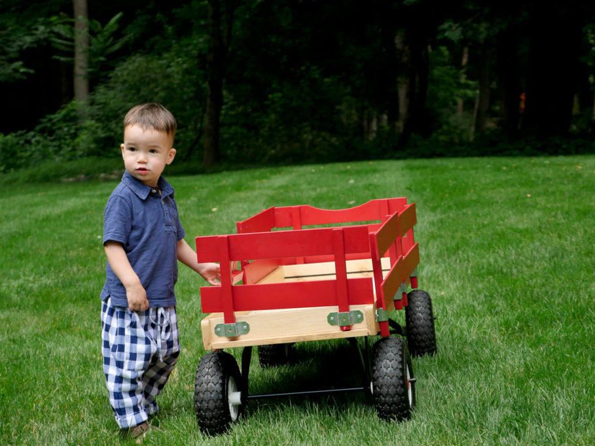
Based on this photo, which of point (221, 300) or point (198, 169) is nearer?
point (221, 300)

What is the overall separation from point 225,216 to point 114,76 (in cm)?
1547

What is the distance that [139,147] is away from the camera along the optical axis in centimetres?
336

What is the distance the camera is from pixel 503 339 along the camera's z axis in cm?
431

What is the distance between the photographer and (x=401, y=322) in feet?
16.4

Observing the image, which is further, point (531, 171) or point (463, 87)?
point (463, 87)

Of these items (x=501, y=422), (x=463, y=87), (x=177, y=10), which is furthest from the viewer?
(x=463, y=87)

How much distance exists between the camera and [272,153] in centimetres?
2301

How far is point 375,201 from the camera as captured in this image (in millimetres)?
4851

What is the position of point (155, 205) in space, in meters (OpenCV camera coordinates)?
(-0.70, -0.09, 3.46)

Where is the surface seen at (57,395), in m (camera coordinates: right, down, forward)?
(-1.36, 0.98, 3.98)

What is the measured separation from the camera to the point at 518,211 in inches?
348

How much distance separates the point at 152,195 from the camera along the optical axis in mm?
3480

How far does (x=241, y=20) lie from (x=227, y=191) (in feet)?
42.7

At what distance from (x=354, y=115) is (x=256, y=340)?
22.7 metres

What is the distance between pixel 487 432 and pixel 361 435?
536 millimetres

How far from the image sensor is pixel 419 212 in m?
9.51

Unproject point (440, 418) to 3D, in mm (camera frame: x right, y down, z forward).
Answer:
(644, 882, 3168)

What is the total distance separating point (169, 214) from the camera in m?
3.52

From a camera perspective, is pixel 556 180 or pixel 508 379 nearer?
pixel 508 379

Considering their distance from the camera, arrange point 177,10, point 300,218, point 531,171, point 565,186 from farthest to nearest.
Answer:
1. point 177,10
2. point 531,171
3. point 565,186
4. point 300,218

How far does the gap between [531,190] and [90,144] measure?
16365 millimetres

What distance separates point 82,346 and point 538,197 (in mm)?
6970
